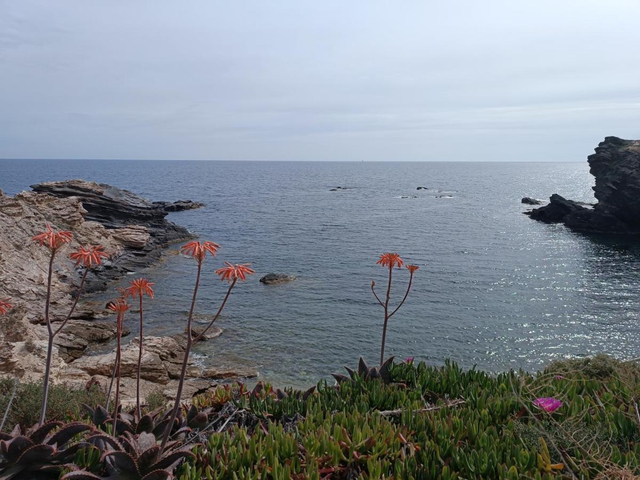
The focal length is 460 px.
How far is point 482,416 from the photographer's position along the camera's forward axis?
5105 mm

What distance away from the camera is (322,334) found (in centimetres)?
2300

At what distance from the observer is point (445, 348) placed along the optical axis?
21828 millimetres

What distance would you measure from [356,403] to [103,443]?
2941 mm

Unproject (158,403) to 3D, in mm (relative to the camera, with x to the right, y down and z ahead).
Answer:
(-3661, 3710, 10359)

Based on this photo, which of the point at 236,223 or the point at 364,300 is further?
the point at 236,223

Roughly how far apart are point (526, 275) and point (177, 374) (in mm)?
27614

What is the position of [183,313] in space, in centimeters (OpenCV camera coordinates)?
(-767, 413, 2569)

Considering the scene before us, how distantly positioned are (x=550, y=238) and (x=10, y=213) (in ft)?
163

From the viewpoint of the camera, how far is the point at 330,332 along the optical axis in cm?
2334

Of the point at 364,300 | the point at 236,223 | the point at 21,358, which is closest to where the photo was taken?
the point at 21,358

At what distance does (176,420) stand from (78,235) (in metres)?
31.3

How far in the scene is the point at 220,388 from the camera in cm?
709

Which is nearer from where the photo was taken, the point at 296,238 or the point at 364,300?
the point at 364,300

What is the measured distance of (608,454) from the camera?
4.25m

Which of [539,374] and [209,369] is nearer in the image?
[539,374]

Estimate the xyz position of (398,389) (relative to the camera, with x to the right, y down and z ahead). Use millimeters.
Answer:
(1114, 2125, 6508)

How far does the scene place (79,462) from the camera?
14.3 ft

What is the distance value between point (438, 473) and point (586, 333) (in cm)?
2374

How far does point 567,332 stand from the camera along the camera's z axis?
78.4 ft

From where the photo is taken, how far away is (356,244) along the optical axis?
152 feet

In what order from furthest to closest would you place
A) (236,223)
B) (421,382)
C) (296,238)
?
1. (236,223)
2. (296,238)
3. (421,382)

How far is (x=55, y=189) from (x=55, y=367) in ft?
116
